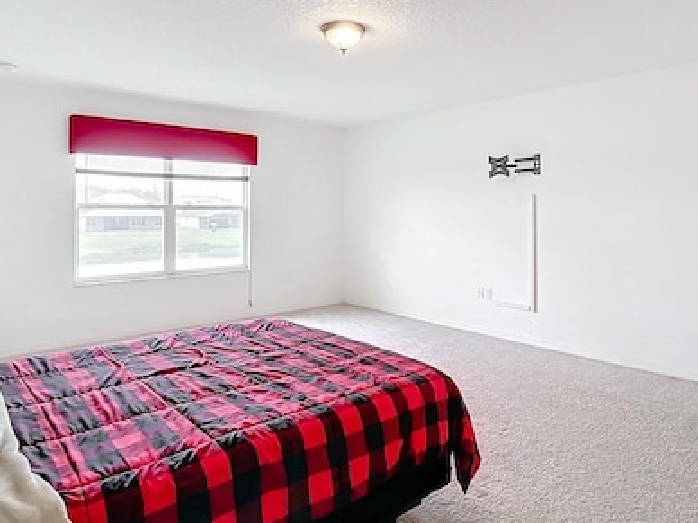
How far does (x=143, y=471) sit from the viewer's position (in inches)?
56.6

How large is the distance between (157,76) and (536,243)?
3.71 metres

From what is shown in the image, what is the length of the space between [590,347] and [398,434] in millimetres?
3031

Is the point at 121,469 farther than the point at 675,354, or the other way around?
the point at 675,354

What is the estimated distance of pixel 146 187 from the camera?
5.23 meters

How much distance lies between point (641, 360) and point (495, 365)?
1.20 m

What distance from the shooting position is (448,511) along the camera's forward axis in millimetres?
2198

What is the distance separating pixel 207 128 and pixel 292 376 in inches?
158

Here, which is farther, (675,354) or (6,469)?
(675,354)

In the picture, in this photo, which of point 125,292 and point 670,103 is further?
point 125,292

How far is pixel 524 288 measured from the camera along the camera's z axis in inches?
182

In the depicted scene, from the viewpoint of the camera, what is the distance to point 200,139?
5.30 metres

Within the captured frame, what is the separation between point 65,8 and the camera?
2.80 meters

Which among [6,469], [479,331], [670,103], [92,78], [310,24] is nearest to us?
[6,469]

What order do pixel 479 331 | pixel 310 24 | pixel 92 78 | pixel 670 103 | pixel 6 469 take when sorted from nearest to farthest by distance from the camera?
pixel 6 469 → pixel 310 24 → pixel 670 103 → pixel 92 78 → pixel 479 331

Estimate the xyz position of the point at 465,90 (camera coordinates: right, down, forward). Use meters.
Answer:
(1.13, -1.65, 4.42)

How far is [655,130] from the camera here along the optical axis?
11.8 feet

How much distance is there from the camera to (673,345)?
365 centimetres

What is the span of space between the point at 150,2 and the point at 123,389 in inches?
79.3

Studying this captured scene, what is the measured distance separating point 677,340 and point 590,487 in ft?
6.67

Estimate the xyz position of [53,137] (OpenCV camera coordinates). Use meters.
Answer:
(-2.66, -1.16, 4.67)

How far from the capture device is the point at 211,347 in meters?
2.63

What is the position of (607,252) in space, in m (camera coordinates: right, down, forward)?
(2.27, -0.08, 4.00)
